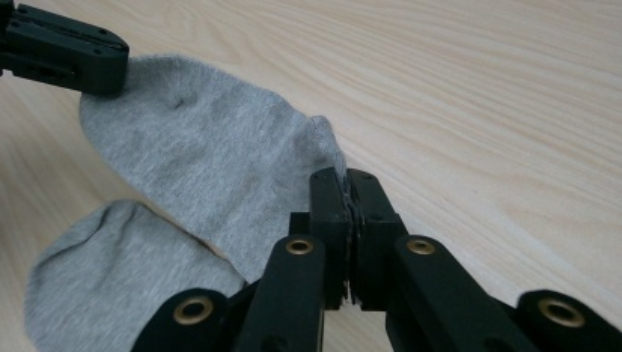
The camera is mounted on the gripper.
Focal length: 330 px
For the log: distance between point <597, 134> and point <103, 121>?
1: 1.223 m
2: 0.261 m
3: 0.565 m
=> 2
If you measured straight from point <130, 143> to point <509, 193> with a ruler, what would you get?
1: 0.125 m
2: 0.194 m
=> 2
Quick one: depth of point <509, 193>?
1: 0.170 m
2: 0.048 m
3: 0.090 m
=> 1
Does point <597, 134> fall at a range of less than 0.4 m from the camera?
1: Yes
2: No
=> 1
